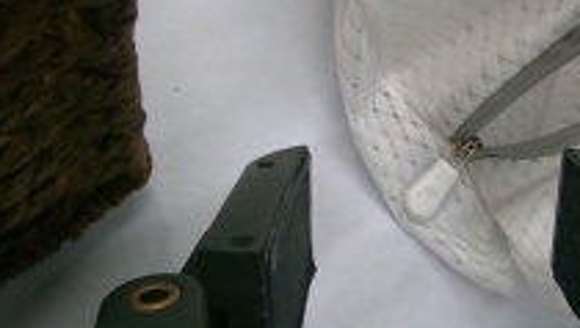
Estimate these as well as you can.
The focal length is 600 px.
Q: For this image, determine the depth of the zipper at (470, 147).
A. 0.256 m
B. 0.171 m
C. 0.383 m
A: B
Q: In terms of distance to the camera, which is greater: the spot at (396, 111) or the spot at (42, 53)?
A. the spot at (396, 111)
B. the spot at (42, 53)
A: A
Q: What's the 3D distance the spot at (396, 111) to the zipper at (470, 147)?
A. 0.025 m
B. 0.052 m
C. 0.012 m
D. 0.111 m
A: A
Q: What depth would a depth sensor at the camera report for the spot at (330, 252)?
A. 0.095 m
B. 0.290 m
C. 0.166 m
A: C
